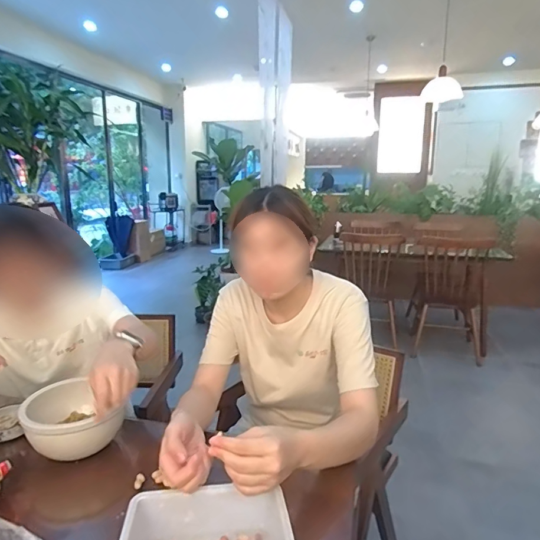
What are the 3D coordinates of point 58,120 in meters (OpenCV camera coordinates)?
(-0.853, -0.601, 1.631)

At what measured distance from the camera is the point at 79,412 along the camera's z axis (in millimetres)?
794

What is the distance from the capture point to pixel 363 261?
2864 mm

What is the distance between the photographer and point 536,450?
1859 millimetres

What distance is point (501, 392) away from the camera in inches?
93.33

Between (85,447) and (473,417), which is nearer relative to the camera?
(85,447)

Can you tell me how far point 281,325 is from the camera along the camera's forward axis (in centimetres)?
96.7

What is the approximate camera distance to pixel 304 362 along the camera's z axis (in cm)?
97.3

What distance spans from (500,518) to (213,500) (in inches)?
56.56

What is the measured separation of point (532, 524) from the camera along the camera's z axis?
4.850ft

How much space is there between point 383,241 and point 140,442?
2130 mm

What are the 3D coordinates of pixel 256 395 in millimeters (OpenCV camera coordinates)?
(-33, 311, 1020)

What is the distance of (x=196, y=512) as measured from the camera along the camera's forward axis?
0.59 m

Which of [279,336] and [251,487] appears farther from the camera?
[279,336]

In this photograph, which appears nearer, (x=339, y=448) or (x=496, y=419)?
(x=339, y=448)

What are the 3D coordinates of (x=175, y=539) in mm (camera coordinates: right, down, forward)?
(-131, 375, 577)

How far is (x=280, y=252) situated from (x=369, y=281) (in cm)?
214.0

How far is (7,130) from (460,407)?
2.45m

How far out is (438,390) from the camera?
2.29 metres

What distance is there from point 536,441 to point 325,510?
172.9 centimetres

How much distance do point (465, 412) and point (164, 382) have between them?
5.218 feet

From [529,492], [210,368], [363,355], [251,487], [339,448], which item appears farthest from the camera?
[529,492]

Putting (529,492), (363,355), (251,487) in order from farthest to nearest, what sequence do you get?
(529,492), (363,355), (251,487)
